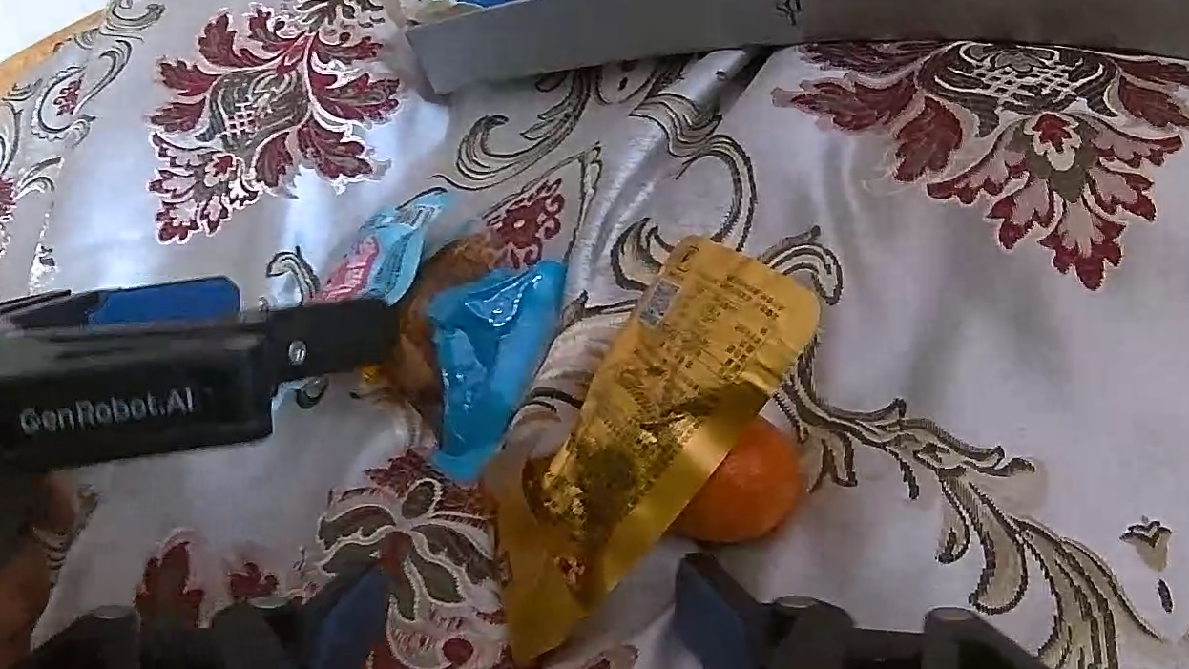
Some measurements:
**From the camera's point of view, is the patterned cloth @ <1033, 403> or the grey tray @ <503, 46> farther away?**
the grey tray

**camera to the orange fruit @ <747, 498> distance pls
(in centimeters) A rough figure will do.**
approx. 16 centimeters

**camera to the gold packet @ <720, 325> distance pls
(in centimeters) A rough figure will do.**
approx. 15 centimeters

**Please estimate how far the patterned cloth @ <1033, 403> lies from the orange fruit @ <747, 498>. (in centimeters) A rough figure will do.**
approx. 8 centimeters

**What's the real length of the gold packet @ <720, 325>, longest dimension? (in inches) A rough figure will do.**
approx. 4 inches

